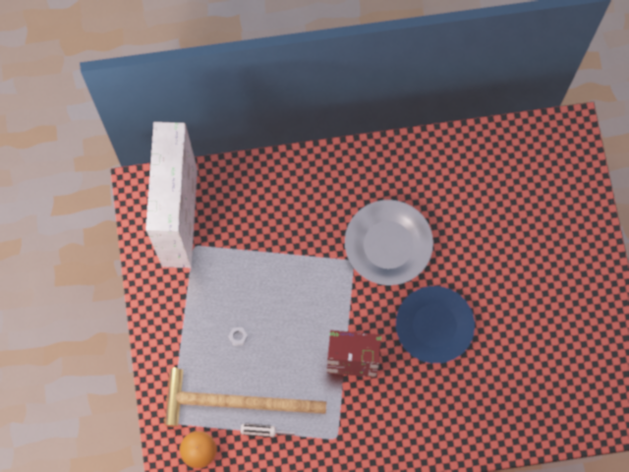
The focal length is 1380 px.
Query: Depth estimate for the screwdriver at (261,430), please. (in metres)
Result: About 2.65 meters.
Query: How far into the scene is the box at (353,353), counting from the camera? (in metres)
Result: About 2.55 meters.
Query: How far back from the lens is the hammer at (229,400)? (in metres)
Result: About 2.66 meters.
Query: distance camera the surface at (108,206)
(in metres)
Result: About 3.44 meters.
